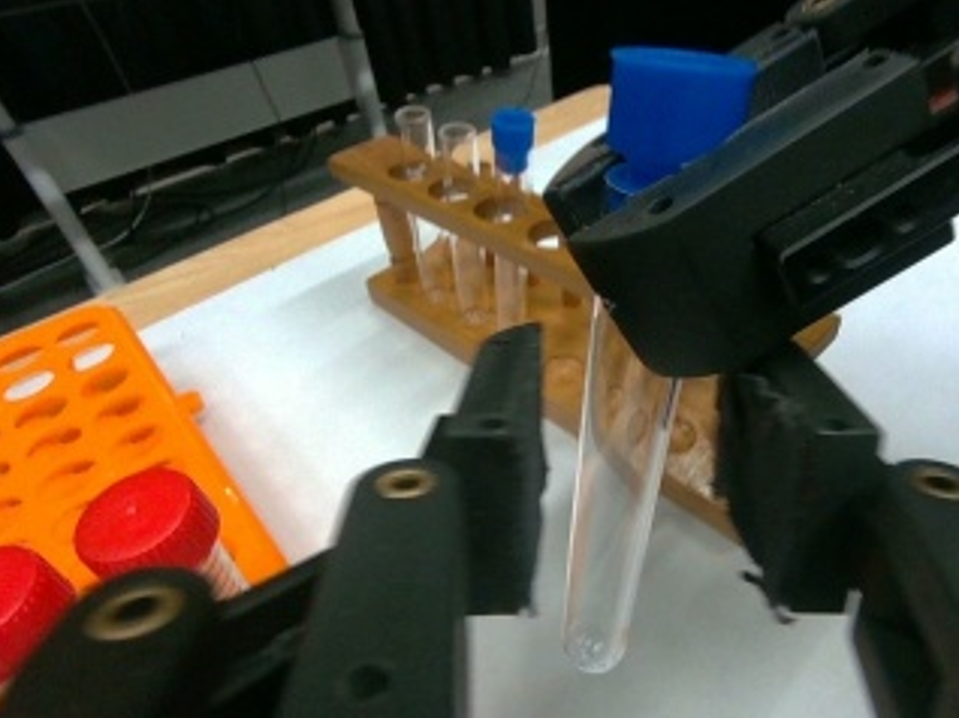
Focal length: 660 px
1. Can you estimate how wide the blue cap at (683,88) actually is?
About 0.016 meters
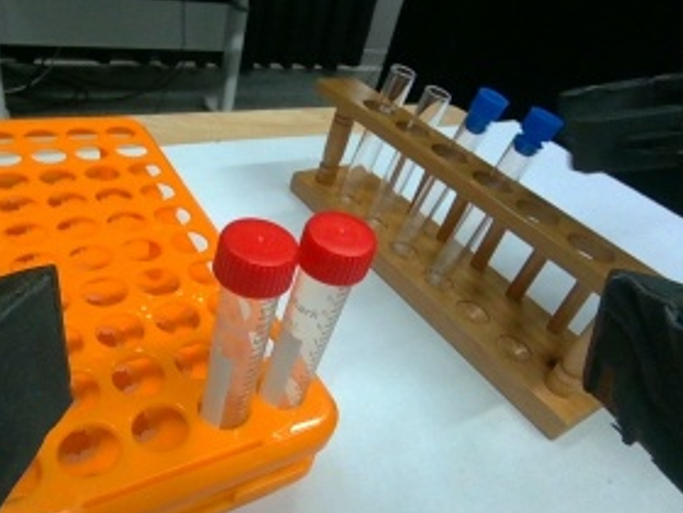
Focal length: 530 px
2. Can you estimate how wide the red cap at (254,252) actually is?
About 0.020 meters
